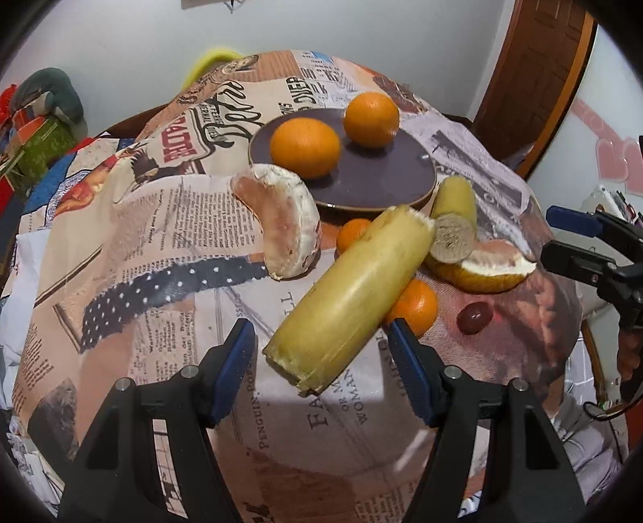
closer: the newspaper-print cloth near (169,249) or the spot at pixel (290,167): The newspaper-print cloth near (169,249)
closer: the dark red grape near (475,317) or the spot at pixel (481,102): The dark red grape near (475,317)
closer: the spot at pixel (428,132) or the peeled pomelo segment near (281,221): The peeled pomelo segment near (281,221)
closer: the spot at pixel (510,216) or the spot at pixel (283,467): The spot at pixel (283,467)
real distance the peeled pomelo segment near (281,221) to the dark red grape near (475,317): 6 inches
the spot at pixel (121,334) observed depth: 5 inches
